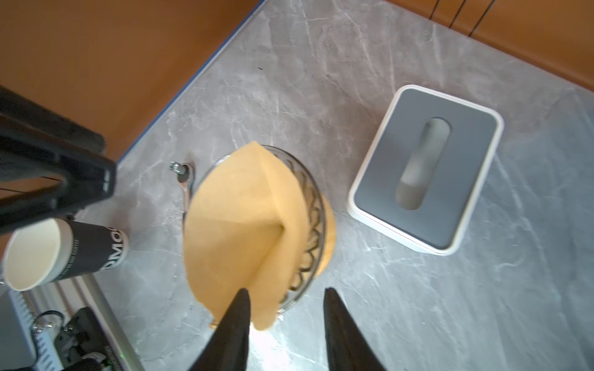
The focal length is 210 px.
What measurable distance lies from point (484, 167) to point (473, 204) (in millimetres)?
44

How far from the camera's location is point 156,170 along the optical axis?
0.396 metres

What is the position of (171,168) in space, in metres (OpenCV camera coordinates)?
(-0.197, -0.016, 0.348)

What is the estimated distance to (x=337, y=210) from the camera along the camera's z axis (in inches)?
12.38

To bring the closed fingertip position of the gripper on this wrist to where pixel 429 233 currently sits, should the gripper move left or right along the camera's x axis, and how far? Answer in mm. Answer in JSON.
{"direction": "right", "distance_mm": 157}

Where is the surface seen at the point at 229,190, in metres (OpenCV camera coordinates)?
(-0.047, 0.008, 0.163)

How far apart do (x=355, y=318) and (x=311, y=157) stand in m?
0.222

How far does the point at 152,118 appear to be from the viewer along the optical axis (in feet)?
1.546

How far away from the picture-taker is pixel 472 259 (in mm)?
268

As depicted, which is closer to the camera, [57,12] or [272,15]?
[57,12]

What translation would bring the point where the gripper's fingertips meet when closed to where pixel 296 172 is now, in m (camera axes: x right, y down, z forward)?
(0.005, -0.055, 0.048)

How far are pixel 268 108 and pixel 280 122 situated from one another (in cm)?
3.7

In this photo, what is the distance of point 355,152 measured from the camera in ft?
1.086

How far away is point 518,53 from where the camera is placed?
334 millimetres

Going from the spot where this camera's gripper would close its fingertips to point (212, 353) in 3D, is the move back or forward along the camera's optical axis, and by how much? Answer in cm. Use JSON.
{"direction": "back", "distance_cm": 3.3}

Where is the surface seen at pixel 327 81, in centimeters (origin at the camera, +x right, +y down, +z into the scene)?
(6.7, -16.4, 37.2)

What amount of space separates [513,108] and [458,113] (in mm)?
127

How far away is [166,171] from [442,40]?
530 millimetres

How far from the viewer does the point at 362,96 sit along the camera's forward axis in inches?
13.87

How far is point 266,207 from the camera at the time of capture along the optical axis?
0.614ft

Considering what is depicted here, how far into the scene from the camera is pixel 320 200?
0.436 ft

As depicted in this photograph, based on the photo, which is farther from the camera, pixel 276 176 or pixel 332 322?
pixel 276 176

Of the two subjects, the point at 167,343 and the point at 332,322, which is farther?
the point at 167,343

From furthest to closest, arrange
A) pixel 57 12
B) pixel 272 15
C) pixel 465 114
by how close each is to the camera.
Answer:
pixel 272 15 > pixel 57 12 > pixel 465 114

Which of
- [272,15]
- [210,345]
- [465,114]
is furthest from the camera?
[272,15]

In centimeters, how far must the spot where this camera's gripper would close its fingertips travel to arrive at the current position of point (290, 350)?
25.1

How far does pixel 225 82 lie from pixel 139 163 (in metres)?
0.226
